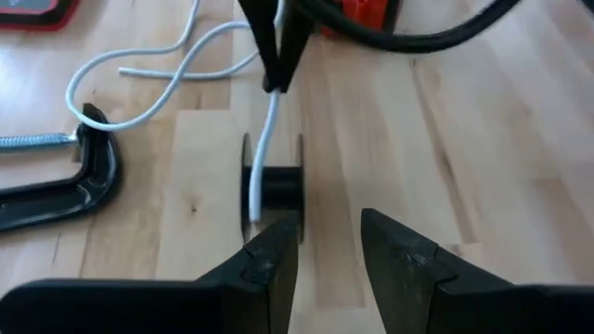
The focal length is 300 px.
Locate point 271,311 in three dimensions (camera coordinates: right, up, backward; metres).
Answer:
(-0.006, -0.030, -0.063)

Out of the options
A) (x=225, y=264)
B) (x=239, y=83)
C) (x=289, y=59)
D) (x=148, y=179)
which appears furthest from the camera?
(x=239, y=83)

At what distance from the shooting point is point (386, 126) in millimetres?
255

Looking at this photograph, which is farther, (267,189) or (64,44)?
(64,44)

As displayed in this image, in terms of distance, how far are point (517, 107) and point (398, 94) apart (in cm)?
11.1

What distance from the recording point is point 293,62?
160 millimetres

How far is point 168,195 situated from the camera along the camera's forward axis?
21.7 centimetres

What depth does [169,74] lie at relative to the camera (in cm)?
26.9

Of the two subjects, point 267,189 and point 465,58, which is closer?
point 267,189

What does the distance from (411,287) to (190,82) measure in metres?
0.260

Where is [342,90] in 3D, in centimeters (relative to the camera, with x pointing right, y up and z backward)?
(3.9, 7.2, -27.3)

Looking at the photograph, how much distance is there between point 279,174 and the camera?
0.595 feet

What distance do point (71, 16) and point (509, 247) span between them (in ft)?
1.466

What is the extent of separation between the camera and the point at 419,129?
0.256 metres

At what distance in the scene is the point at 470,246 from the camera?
0.210 metres

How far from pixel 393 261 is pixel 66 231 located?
0.725 feet

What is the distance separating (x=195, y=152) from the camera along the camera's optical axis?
0.235 metres

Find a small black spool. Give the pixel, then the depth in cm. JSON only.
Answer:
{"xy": [272, 186], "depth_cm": 17.8}
